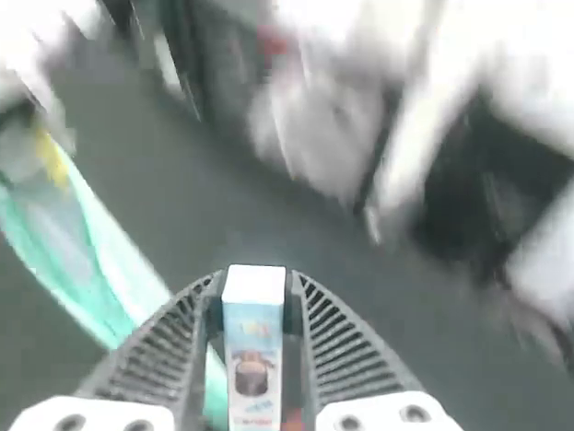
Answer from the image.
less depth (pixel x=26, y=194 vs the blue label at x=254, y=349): blue label at x=254, y=349
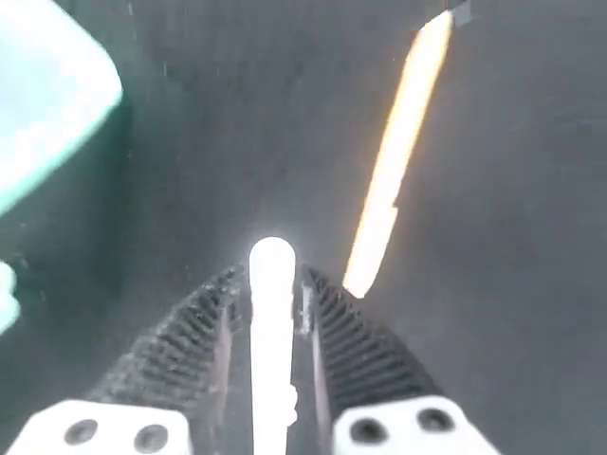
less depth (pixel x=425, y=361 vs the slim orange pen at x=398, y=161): slim orange pen at x=398, y=161
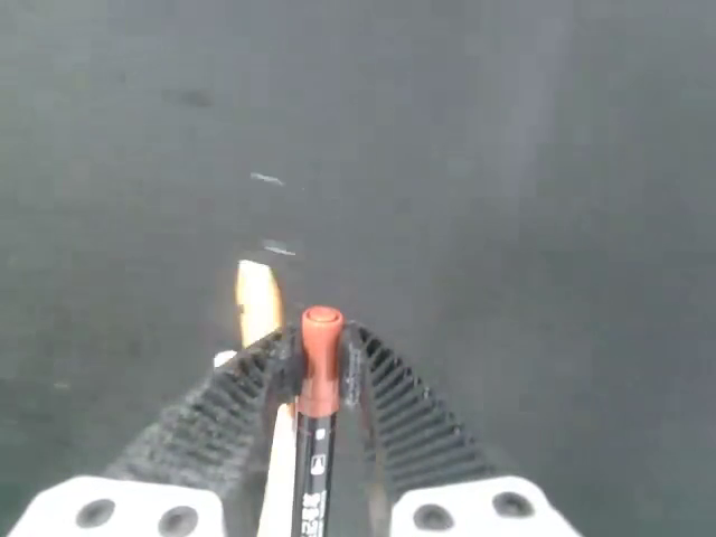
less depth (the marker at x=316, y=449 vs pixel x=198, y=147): marker at x=316, y=449
